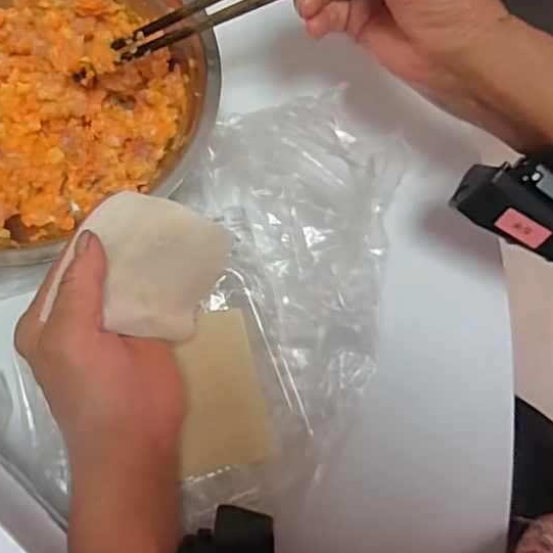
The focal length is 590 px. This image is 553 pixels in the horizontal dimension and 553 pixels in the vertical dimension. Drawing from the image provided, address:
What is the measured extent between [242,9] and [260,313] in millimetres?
176

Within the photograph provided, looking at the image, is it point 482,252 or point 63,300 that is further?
point 482,252

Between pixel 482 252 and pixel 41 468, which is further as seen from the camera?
pixel 482 252

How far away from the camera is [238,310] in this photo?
1.213 feet

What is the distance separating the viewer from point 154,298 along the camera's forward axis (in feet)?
1.013

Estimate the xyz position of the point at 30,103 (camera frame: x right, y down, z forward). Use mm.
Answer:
(-166, -116, 371)

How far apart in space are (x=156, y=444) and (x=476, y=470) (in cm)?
20.4

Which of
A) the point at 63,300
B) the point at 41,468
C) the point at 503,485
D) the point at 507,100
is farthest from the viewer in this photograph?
the point at 503,485

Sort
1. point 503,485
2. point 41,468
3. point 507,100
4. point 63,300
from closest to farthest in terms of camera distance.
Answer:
point 63,300, point 507,100, point 41,468, point 503,485

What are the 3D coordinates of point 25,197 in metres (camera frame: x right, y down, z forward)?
(-0.164, -0.051, 0.364)

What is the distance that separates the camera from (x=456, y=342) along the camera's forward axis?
0.406 m

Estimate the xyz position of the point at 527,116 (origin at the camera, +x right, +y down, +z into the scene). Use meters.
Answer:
(0.119, -0.079, 0.299)

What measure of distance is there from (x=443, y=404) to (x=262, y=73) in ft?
0.826

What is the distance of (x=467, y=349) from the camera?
0.404m

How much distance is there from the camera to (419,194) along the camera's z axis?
417 millimetres

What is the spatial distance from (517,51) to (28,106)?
0.290 meters

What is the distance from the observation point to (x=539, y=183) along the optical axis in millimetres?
321

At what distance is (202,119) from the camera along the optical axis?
1.113 feet

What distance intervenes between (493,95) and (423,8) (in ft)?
0.180

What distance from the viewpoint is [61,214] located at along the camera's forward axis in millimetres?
373

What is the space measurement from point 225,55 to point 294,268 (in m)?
0.168

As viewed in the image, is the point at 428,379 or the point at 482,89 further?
the point at 428,379

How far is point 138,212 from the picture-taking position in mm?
300
